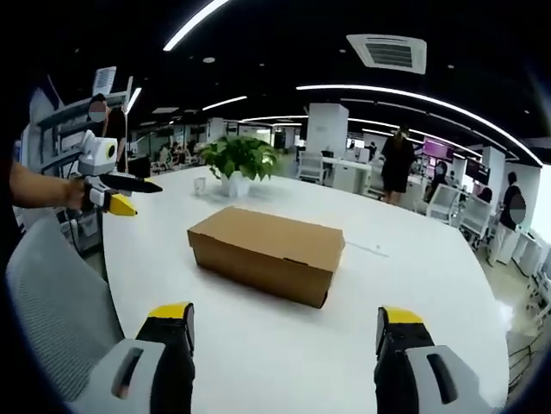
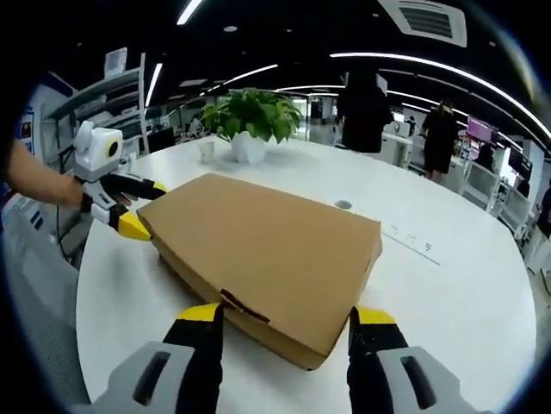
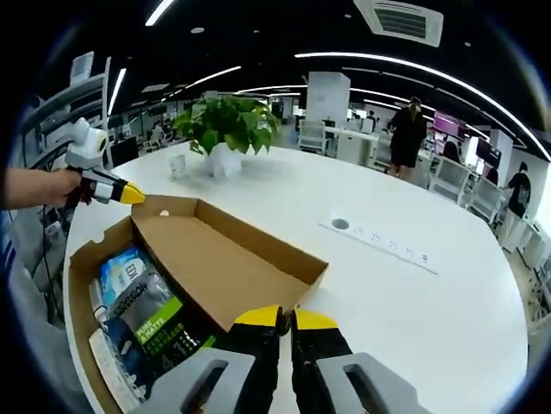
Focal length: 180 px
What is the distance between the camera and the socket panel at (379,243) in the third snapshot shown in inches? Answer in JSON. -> {"result_in": 13.5}
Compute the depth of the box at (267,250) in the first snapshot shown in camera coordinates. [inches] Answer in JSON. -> {"result_in": 11.8}
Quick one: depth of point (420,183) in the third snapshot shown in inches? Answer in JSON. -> {"result_in": 83.8}
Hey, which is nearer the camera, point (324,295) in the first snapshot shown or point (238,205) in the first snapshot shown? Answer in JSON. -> {"result": "point (324,295) in the first snapshot shown"}
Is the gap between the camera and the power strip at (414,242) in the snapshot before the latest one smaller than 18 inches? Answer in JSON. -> {"result": true}
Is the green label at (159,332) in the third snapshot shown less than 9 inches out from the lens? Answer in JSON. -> {"result": true}
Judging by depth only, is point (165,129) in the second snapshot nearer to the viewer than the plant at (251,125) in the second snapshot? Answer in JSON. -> {"result": false}
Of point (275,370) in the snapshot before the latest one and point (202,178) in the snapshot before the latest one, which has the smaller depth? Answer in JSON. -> {"result": "point (275,370) in the snapshot before the latest one"}
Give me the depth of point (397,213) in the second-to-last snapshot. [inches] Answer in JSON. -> {"result_in": 14.8}
